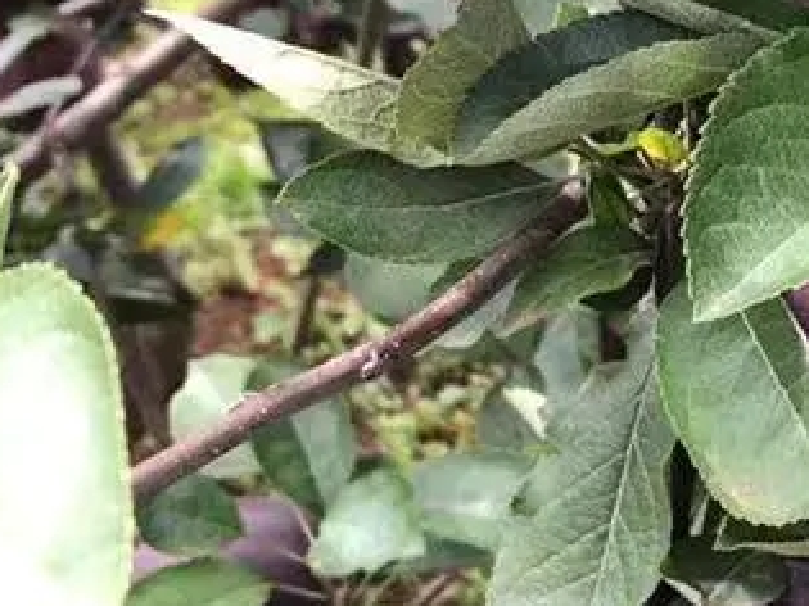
Operator: What's the camera depth reading for the tree branch at (360, 355)?
A. 55.8 cm
B. 26.3 cm
Robot: A
